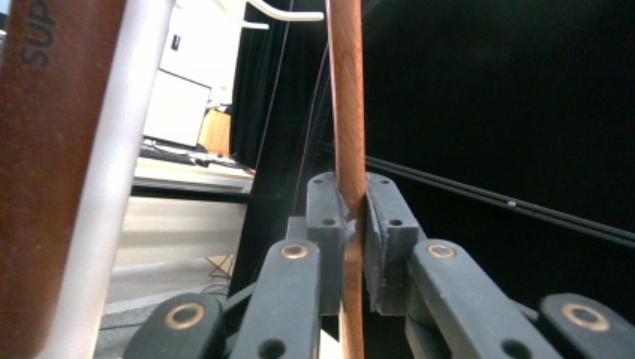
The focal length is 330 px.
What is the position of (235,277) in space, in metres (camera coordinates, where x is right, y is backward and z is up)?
(-0.360, -1.433, -0.437)

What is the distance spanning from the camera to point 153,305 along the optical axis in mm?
1562

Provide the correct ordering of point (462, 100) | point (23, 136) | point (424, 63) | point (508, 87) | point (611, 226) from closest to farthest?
1. point (23, 136)
2. point (611, 226)
3. point (508, 87)
4. point (462, 100)
5. point (424, 63)

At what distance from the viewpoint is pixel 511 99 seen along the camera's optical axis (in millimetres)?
1058

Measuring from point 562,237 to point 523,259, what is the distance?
12.7cm

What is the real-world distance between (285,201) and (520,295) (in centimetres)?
95.7

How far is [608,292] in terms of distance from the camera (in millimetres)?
886

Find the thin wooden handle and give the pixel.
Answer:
[348,112]

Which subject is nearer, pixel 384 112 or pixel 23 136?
pixel 23 136

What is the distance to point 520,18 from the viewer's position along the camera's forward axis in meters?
1.05

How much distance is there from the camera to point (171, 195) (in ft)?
3.53

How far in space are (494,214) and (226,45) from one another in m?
4.10

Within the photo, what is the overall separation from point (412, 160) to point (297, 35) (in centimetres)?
68.4

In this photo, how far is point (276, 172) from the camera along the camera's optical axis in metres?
1.42

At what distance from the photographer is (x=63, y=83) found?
0.07 metres

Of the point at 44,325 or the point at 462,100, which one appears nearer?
the point at 44,325

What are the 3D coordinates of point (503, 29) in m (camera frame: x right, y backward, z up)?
(0.628, -1.081, 0.504)

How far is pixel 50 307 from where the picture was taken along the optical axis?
0.08 metres
